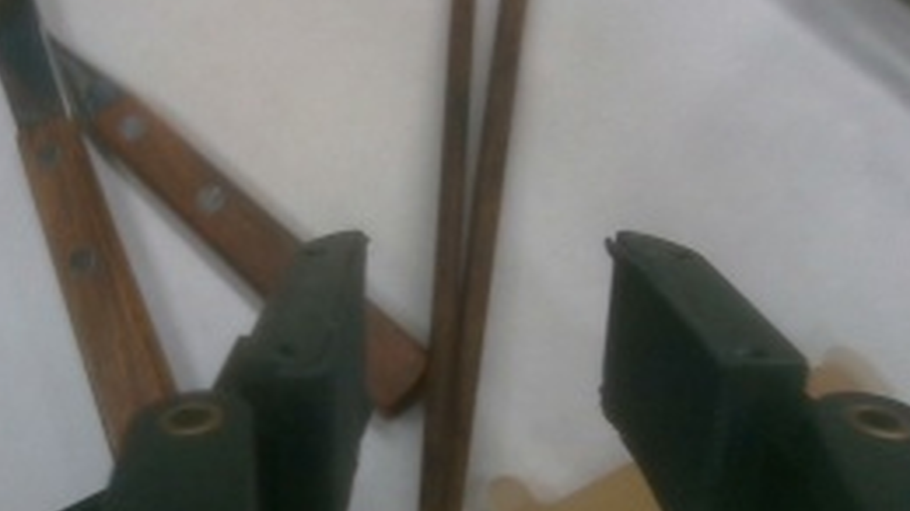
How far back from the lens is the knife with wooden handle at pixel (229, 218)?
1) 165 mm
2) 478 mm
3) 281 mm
1)
